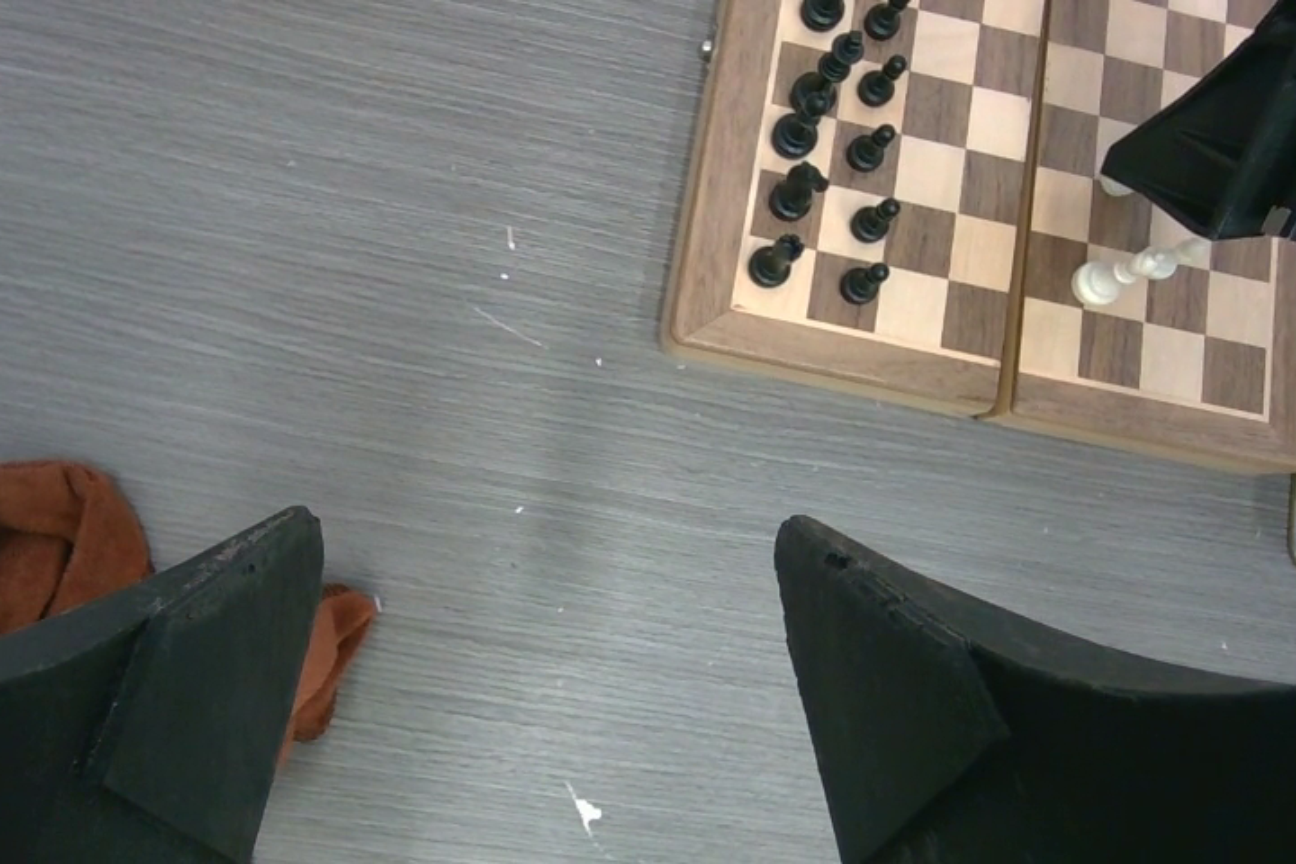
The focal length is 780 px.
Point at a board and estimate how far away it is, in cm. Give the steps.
Position in the image: (906, 350)
Opposite edges: (694, 160), (1023, 210)
Span in pixels = √((1023 - 694)² + (210 - 160)²) = 333 px
True span ≈ 14.8 cm
Depth = focal length · true span / span in pixels = 780 · 14.8 / 333 = 34.7 cm
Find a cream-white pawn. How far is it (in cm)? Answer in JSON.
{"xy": [1102, 278], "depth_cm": 33.0}
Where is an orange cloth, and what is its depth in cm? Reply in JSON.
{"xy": [0, 544], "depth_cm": 28.3}
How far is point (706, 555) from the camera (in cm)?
33.7
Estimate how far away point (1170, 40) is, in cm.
35.7
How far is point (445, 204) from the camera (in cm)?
34.3
